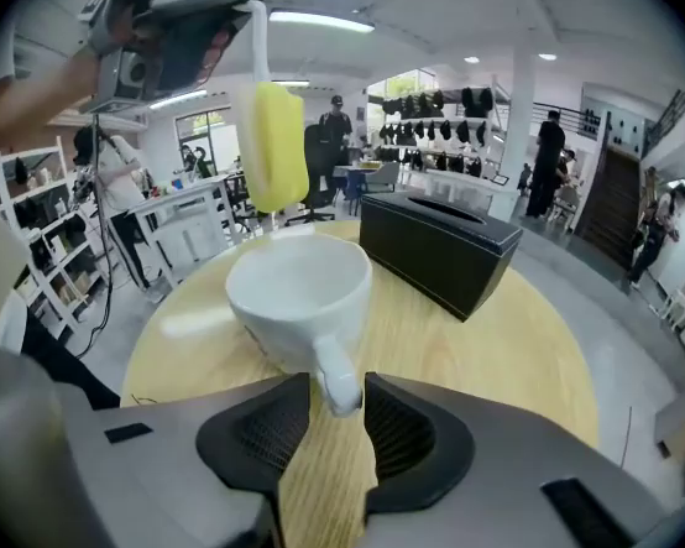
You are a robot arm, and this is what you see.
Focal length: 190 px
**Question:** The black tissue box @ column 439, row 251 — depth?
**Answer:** In camera coordinates, the black tissue box @ column 439, row 251 has a depth of 19.7 centimetres.

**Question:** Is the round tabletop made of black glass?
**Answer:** No, it's light wood.

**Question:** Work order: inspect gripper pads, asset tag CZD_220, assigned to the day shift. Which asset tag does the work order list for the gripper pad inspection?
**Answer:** The work order lists asset tag CZD_220.

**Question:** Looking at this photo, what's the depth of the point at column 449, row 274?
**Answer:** As far as I can tell, the point at column 449, row 274 is 19.5 centimetres from the camera.

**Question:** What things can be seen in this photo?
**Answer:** There is a white cup, a black tissue box, a yellow and white sponge brush, a round table, gripper jaws, shelves, chairs, a staircase and several people.

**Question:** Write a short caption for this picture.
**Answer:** A gripper lines up with the handle of a cup on a round table in a busy workshop.

